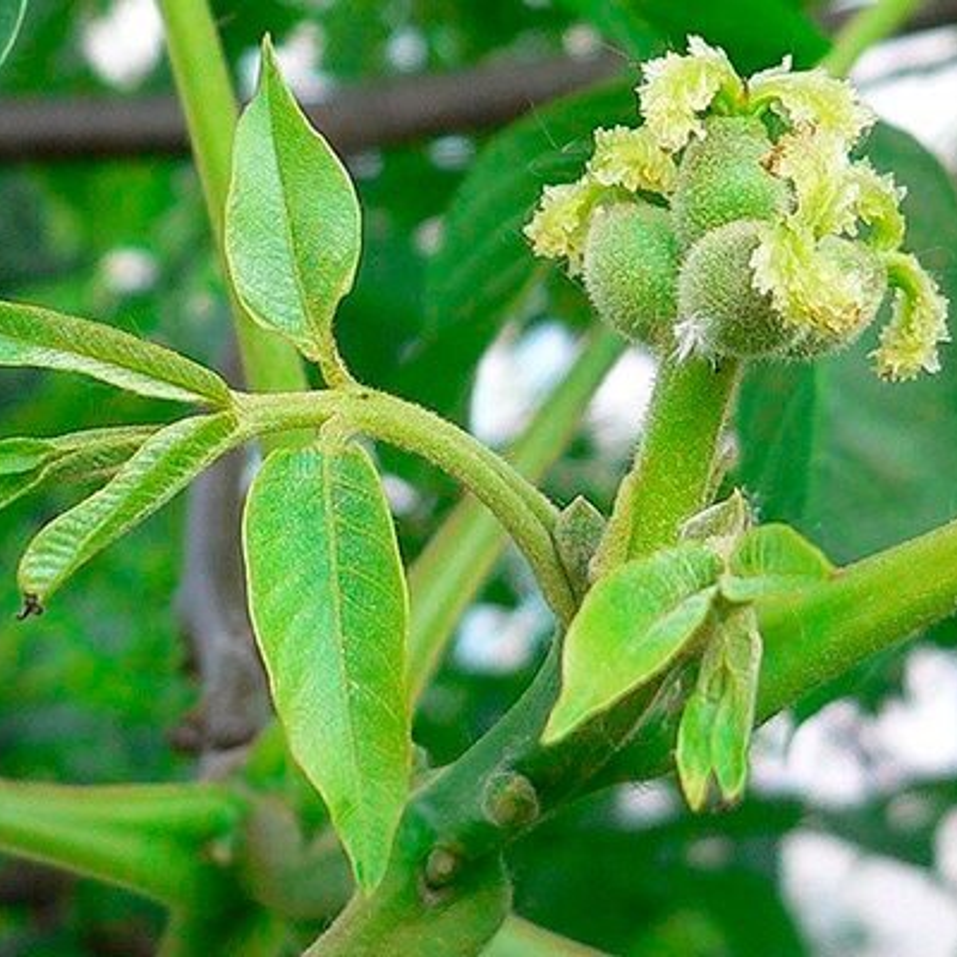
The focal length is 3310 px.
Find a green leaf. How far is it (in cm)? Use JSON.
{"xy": [336, 635], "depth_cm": 26.9}
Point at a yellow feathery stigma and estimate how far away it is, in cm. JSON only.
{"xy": [814, 101], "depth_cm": 28.6}
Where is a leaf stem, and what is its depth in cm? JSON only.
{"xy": [439, 453], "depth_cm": 28.2}
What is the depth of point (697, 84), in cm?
28.6
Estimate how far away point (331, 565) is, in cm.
27.2
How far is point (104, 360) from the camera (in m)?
0.28
